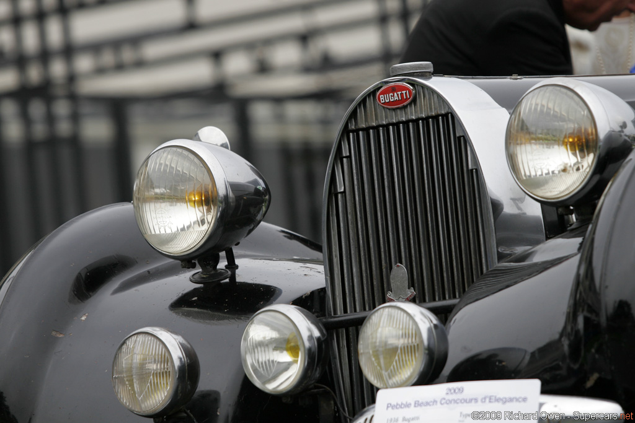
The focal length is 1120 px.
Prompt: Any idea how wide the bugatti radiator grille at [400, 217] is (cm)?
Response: 36.1 centimeters

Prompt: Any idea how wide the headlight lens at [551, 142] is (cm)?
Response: 20.6 centimeters

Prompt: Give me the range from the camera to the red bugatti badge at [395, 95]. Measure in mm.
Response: 2367 millimeters

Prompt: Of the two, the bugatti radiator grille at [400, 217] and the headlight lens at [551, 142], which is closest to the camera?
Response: the headlight lens

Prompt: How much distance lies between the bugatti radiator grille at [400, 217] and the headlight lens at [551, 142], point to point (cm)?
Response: 44.5 centimeters

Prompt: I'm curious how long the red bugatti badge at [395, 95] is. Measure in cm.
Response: 8.0 centimeters

